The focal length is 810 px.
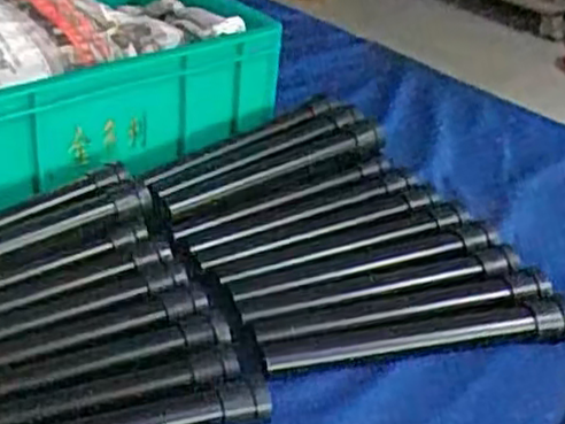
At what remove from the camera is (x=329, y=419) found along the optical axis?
1.868 ft

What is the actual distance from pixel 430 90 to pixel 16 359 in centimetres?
65.0

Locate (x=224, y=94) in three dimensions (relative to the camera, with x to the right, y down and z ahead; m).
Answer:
(-0.059, -0.118, 0.813)

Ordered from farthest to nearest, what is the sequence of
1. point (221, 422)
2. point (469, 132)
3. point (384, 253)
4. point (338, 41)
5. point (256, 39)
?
point (338, 41)
point (469, 132)
point (256, 39)
point (384, 253)
point (221, 422)

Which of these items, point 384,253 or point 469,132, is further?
point 469,132

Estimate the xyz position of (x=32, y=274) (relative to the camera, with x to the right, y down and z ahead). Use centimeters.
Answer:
(-19.9, 5.0, 63.3)

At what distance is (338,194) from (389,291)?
14.0 centimetres

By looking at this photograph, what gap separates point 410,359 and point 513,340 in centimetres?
8.3

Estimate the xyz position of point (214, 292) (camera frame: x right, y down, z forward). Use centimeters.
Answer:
(-5.5, 6.4, 64.8)

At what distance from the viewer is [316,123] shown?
0.820 m

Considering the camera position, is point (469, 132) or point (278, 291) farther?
point (469, 132)

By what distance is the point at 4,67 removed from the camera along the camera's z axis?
690 mm

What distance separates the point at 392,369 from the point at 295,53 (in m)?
0.543

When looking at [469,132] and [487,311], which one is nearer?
[487,311]

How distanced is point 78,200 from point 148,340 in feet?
0.508

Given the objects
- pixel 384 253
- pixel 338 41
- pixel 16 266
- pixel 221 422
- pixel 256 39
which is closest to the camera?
pixel 221 422

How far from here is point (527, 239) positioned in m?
0.752

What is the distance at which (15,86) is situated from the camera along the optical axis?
2.132 feet

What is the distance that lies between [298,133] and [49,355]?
0.346 metres

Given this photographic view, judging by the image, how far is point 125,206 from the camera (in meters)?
0.682

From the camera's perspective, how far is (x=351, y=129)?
0.827m

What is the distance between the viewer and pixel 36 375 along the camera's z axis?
0.560 metres

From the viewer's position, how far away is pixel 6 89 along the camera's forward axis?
0.644 metres
